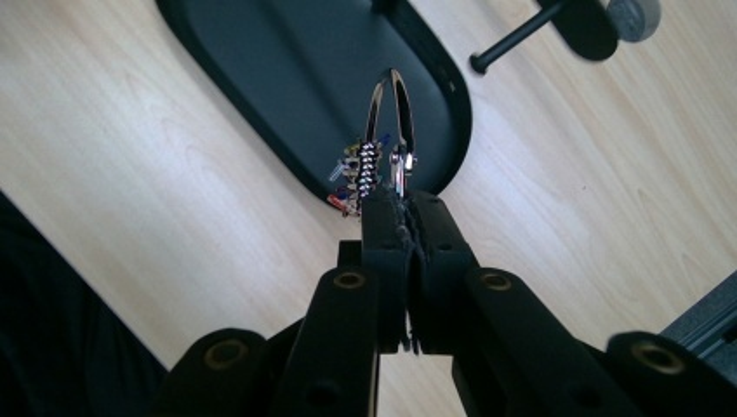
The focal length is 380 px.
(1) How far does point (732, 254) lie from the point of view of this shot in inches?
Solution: 14.0
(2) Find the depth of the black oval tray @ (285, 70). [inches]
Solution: 12.6
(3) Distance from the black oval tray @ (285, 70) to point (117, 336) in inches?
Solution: 11.6
